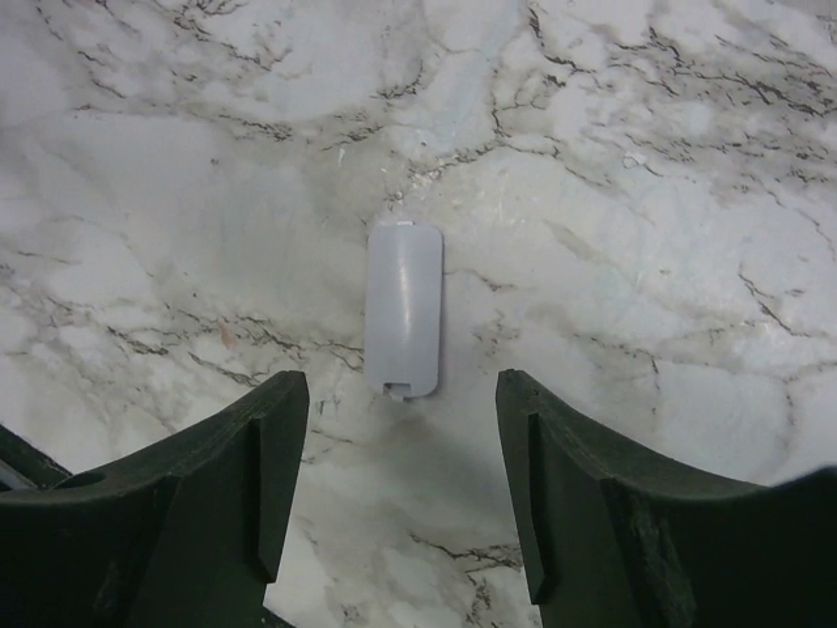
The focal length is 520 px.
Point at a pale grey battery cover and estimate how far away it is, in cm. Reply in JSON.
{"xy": [406, 249], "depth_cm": 18.5}
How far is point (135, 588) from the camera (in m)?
0.061
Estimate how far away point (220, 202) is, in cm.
20.1
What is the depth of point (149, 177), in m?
0.207
